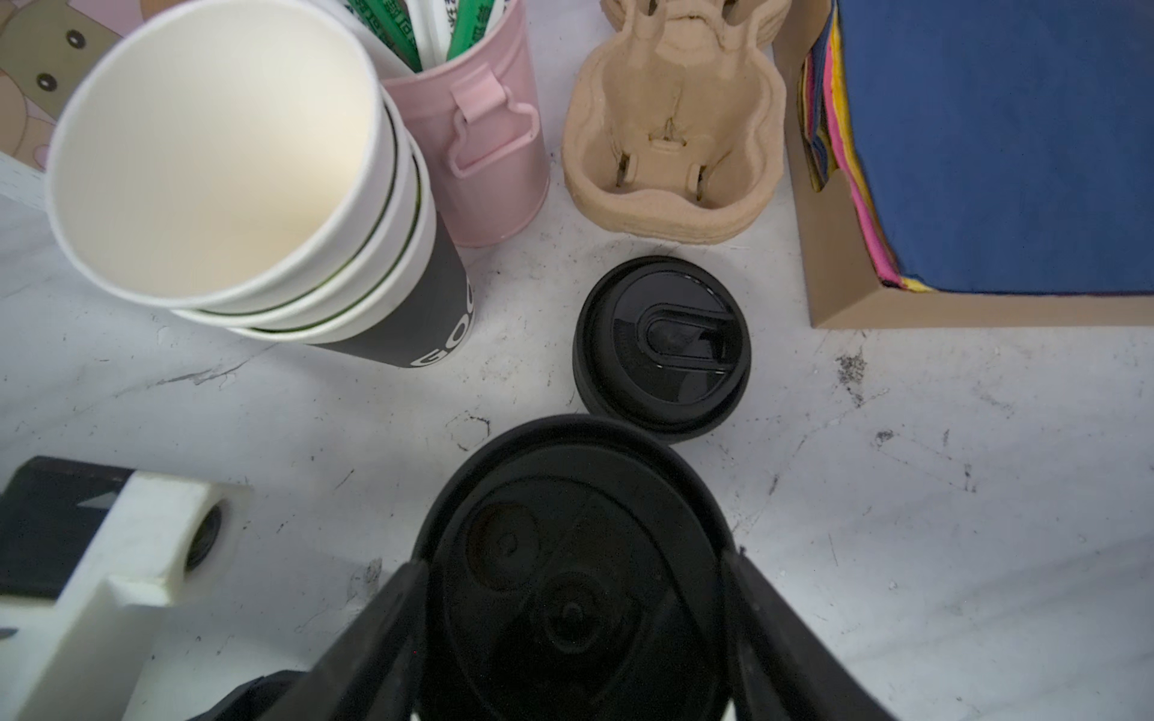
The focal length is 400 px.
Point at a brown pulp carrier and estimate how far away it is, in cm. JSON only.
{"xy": [674, 124], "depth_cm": 23.8}
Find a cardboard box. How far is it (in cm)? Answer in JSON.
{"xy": [836, 274], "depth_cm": 20.6}
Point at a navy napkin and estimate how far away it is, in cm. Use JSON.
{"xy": [999, 136], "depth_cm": 19.6}
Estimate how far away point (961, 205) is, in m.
0.187
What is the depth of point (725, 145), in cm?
22.1
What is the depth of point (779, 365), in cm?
22.9
